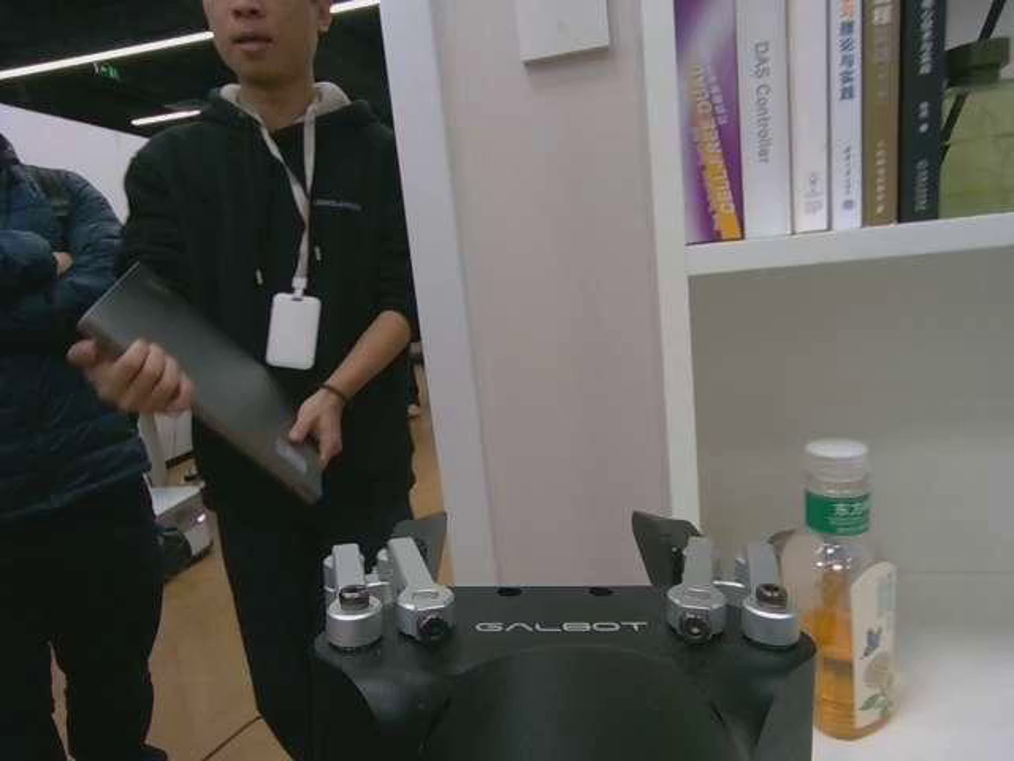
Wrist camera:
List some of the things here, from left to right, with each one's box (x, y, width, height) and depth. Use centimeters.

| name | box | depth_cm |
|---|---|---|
| book | [673, 0, 70, 243] | 40.1 |
| book | [737, 0, 55, 238] | 39.3 |
| plastic tea bottle | [781, 439, 116, 300] | 40.9 |
| book | [787, 0, 43, 233] | 38.8 |
| book | [829, 0, 41, 230] | 39.1 |
| book | [862, 0, 40, 227] | 39.3 |
| book | [898, 0, 48, 222] | 37.8 |

